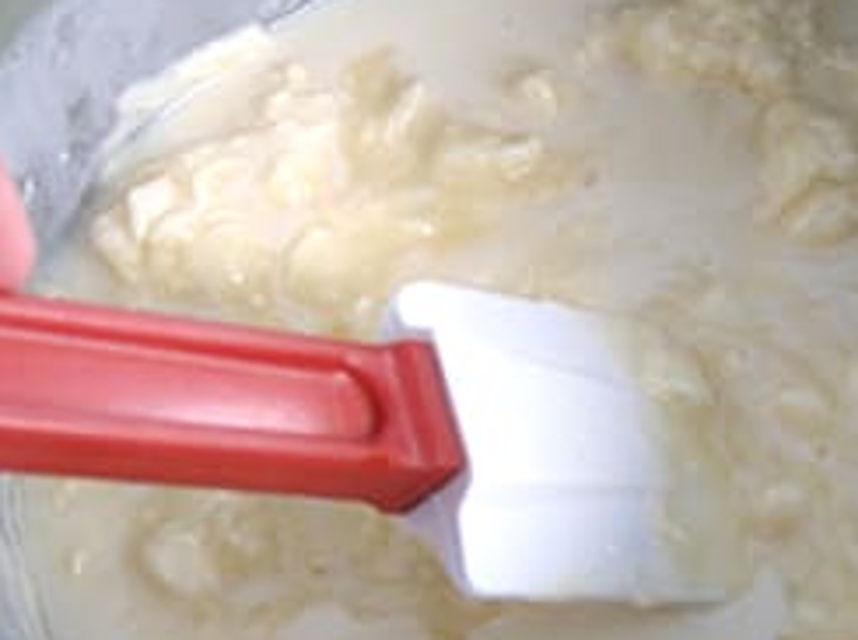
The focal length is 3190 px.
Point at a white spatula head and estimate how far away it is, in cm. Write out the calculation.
Location: (555, 456)
Edges: (446, 285), (649, 603)
Size in pixels = √((649 - 446)² + (603 - 285)²) = 377 px
Physical size ≈ 5.8 cm
Depth = focal length · physical size / size in pixels = 3190 · 5.8 / 377 = 49.1 cm
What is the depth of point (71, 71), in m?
0.553
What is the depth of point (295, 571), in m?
0.512
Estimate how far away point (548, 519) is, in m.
0.484
